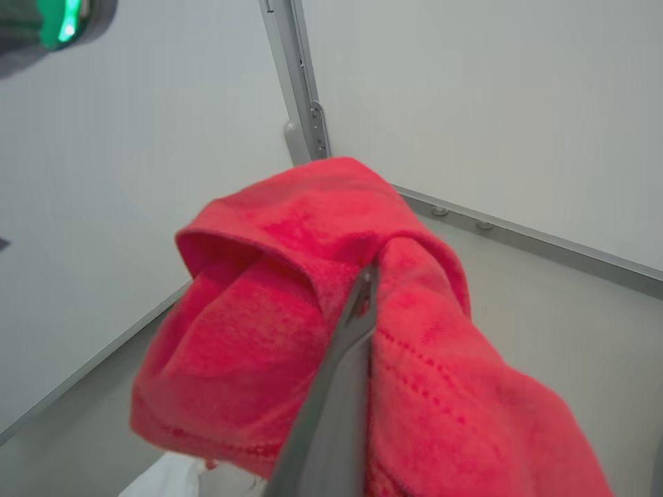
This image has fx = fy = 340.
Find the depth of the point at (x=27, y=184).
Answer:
42.6 centimetres.
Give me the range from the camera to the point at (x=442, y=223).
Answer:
76.7 centimetres.
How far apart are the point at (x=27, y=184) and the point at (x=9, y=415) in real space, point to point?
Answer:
32.1 centimetres.
